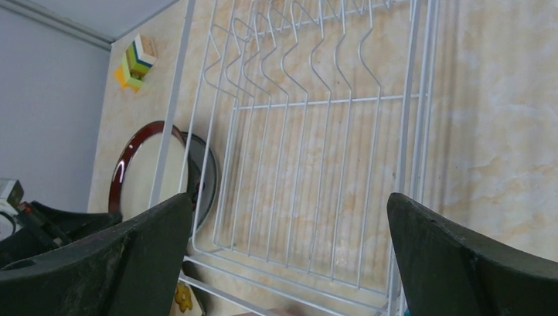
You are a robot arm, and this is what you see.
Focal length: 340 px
For this image, determine the depth of the surface at <542, 166>. Measure in cm. Roughly is fine. Spell it out.
Twenty-six centimetres

Where along the depth axis is the surface at <207, 175>, counting from the camera? Measure in cm. Roughly is fine. Spell it out.
Fifty centimetres

Which is nearest the camera out of the surface at <35, 16> and the surface at <352, 290>?
The surface at <352, 290>

